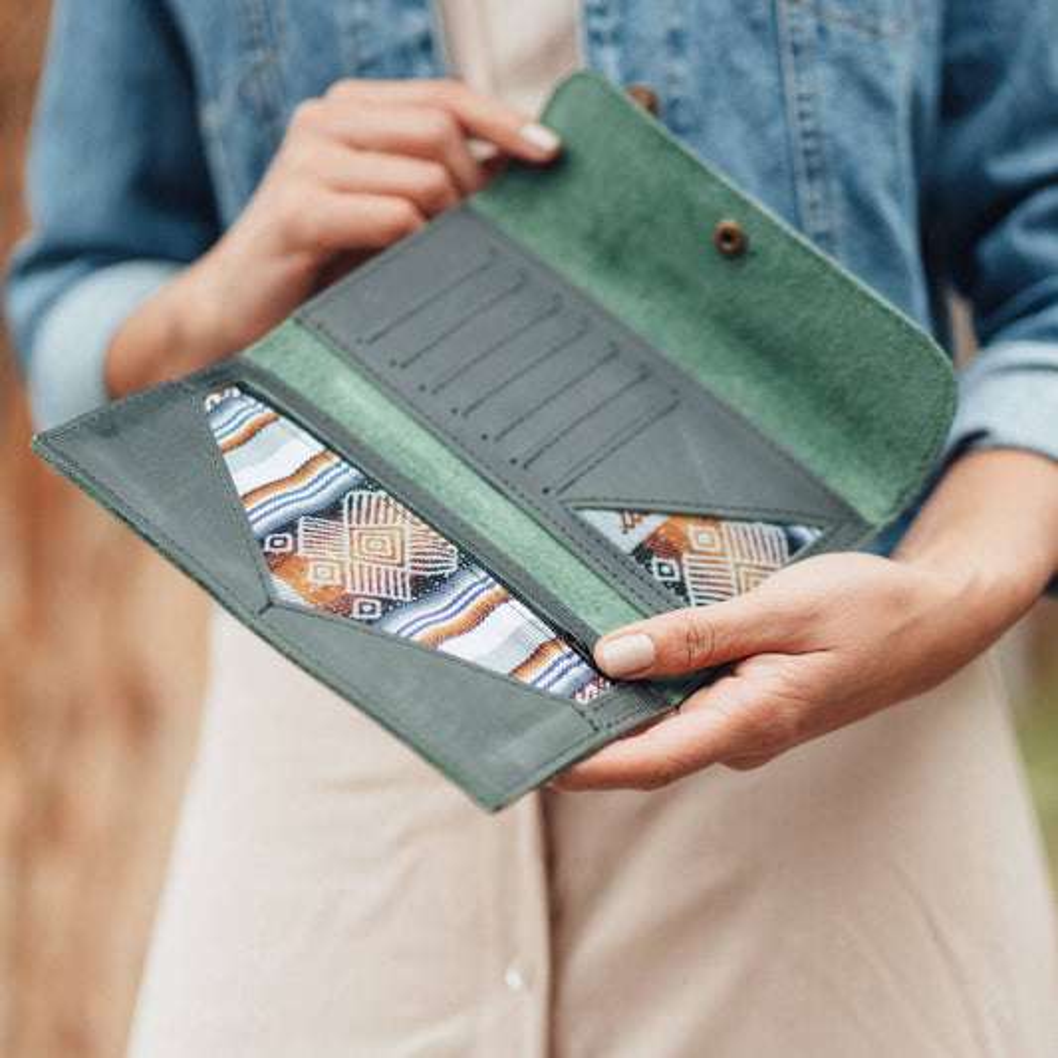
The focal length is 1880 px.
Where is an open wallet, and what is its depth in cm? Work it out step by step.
Location: (534, 447)
Edge pixels: (169, 558), (908, 320)
Span in pixels = sqrt((908 - 169)**2 + (558 - 320)**2) = 776 px
Actual span ~ 24.0 cm
Distance from the camera = focal length * actual span / span in pixels = 1880 * 24.0 / 776 = 58.1 cm
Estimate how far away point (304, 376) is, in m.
0.579
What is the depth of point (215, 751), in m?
0.651
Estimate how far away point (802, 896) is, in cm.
58.6
